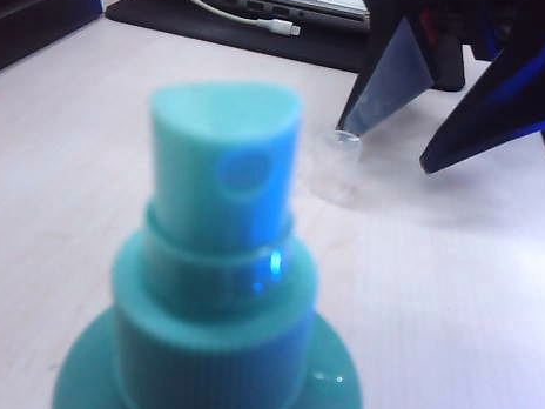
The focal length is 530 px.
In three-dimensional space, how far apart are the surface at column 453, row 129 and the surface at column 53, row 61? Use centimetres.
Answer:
23.0 cm or so.
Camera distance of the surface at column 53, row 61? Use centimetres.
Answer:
Around 31.9 cm.
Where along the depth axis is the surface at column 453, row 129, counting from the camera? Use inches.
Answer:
Depth: 9.4 in.
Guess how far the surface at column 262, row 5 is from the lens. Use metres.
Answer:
About 0.398 m.
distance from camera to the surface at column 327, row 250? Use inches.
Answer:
About 8.4 in from the camera.
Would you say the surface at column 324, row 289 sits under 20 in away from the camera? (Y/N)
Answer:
Y.
